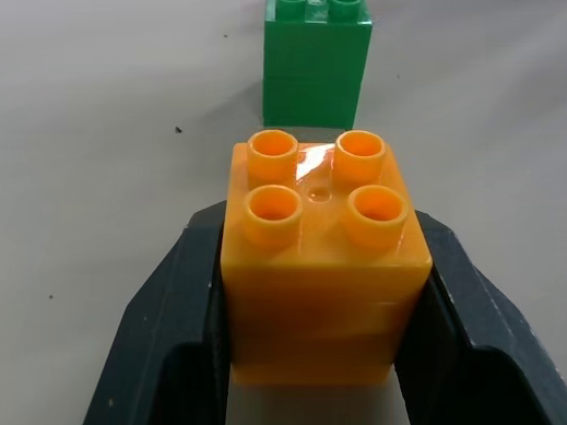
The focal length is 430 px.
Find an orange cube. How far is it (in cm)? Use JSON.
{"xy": [327, 257], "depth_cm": 6.5}
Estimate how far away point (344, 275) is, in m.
0.065
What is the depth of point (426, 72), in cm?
18.2
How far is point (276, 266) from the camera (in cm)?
6.5
